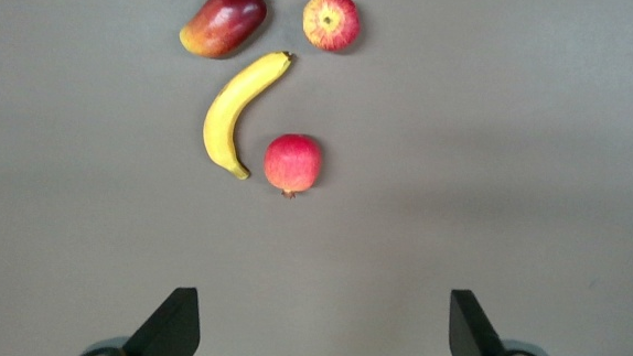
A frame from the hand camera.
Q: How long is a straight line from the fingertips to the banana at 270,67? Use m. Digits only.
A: 0.449
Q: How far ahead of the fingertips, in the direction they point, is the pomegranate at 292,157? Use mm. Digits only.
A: 391
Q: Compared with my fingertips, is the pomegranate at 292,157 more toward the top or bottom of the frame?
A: Top
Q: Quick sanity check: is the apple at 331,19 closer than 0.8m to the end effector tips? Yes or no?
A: Yes
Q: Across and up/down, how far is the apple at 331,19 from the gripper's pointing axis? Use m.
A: left: 0.014, up: 0.191
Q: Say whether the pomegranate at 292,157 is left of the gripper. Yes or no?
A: Yes
